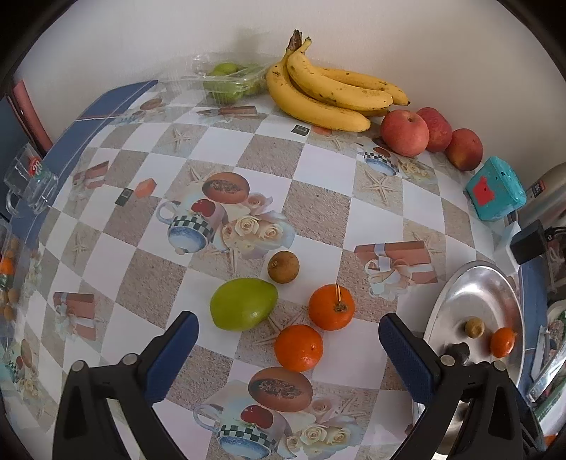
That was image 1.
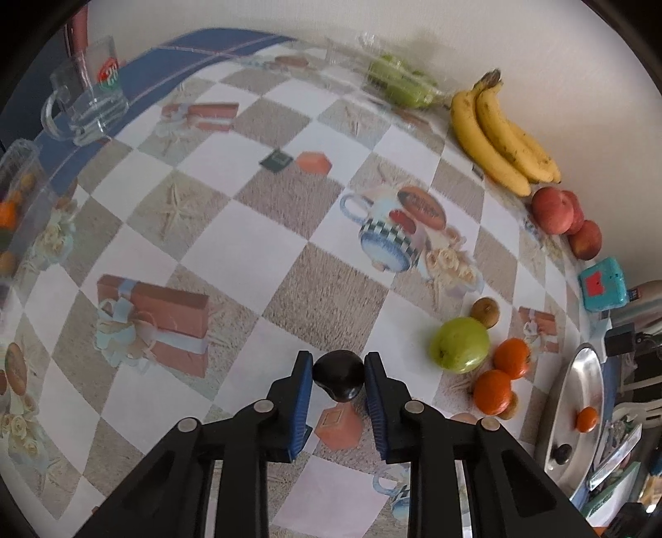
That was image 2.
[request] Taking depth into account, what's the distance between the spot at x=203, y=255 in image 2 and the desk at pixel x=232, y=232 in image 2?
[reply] Roughly 26 millimetres.
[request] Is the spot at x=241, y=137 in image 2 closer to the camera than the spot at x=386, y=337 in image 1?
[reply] No.
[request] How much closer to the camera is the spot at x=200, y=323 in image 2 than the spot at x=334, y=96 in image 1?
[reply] 89 millimetres.
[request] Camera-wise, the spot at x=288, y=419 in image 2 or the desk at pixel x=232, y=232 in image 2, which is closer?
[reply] The spot at x=288, y=419 in image 2.
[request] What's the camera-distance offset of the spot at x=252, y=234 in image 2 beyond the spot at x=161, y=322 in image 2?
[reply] Roughly 33 millimetres.
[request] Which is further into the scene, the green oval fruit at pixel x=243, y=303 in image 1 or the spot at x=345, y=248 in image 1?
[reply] The spot at x=345, y=248 in image 1.
